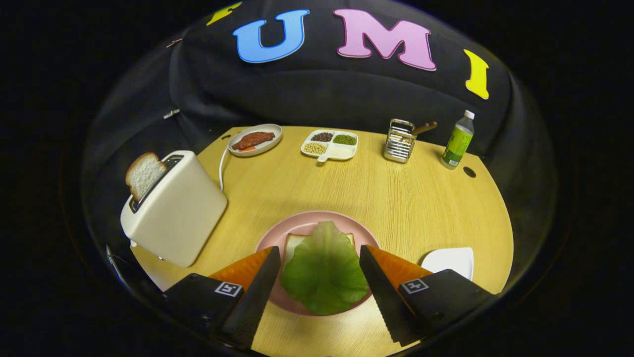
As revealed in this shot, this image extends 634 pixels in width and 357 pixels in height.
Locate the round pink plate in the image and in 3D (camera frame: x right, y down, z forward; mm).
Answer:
[270, 238], at (-87, 103, 251)

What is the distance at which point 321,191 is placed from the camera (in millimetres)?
361

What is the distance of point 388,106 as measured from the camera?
0.513 meters

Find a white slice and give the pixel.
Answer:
[292,243]

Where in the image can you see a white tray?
(453, 260)

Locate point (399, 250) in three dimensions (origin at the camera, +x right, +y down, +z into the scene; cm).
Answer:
(13.5, 13.0, 23.9)

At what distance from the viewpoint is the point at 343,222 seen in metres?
0.275

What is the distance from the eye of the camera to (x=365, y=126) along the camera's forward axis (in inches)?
23.85

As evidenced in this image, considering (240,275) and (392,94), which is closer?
(240,275)

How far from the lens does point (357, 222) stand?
262 mm

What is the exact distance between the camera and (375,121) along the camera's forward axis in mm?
577

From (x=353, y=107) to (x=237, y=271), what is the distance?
0.647 m

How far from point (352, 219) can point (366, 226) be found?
0.040 meters

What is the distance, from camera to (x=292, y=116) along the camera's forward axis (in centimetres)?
63.1

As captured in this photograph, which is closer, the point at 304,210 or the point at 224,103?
the point at 304,210

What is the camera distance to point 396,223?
282mm

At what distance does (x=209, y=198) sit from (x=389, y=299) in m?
0.334

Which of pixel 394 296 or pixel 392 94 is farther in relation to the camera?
pixel 392 94

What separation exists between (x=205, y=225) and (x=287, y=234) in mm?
175

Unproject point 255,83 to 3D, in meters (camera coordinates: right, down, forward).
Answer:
(-0.281, -0.493, 0.515)
